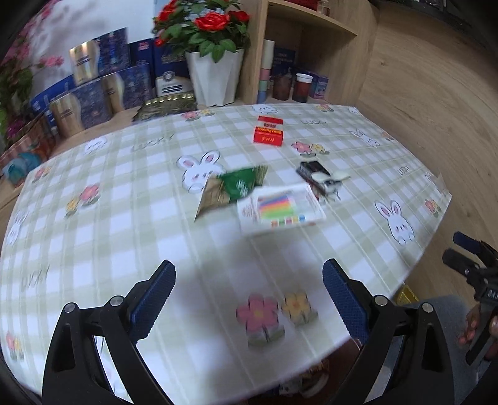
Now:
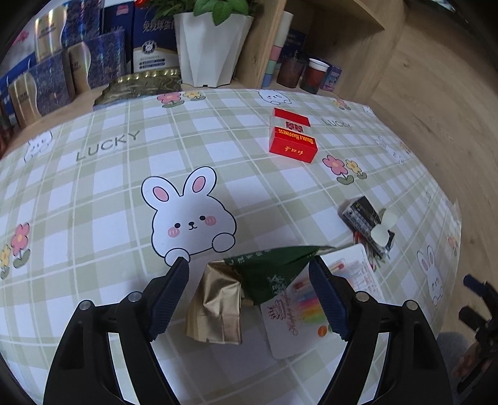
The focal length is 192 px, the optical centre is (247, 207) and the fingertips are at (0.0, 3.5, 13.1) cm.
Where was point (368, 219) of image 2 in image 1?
[313, 169]
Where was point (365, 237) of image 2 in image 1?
[311, 180]
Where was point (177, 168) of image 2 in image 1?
[197, 152]
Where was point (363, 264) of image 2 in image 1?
[307, 193]
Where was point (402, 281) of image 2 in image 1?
[354, 215]
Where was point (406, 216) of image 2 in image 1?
[367, 178]
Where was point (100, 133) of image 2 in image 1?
[146, 136]
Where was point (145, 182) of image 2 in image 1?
[179, 158]
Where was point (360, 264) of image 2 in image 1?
[305, 193]
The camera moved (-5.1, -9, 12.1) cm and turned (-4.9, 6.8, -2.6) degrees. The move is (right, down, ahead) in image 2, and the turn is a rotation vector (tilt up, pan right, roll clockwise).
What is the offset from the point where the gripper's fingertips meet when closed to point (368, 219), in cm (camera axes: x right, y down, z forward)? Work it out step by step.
In image 1: (313, 169)
Lens distortion: too large to triangulate
Depth ~ 16.3 cm
Right of the camera ~ 12.1 cm
Down from the camera ~ 1.2 cm
From the fingertips = (right, down, depth) - fingertips = (12.1, 1.2, 16.3) - (0.0, 3.5, 13.1) = (12.1, -2.3, 3.2) cm
Would the fingertips close on that exact spot? no
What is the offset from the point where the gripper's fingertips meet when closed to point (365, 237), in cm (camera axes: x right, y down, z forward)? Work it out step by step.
In image 1: (311, 180)
Lens distortion: too large to triangulate
Depth ~ 16.0 cm
Right of the camera ~ 11.5 cm
Down from the camera ~ 2.9 cm
From the fingertips = (right, down, depth) - fingertips = (11.5, 2.9, 16.0) - (0.0, 3.5, 13.1) = (11.5, -0.6, 2.9) cm
Would the fingertips close on that exact spot? no
